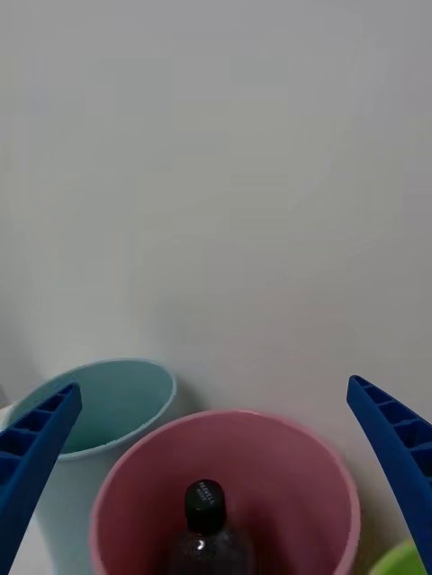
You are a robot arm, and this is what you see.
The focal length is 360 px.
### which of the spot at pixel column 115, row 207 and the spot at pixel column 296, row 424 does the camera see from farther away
the spot at pixel column 115, row 207

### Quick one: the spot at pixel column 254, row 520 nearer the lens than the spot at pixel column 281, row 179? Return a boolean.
false

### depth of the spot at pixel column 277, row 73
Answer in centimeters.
22.5 cm

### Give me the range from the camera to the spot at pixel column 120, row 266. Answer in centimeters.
42.9 cm

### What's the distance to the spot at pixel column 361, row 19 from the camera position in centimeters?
18.6 cm

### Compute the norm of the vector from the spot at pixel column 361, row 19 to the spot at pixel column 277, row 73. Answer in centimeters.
5.4 cm

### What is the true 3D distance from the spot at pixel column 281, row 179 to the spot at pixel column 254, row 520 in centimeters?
28.3 cm

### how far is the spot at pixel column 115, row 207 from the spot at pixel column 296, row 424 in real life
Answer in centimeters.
29.1 cm

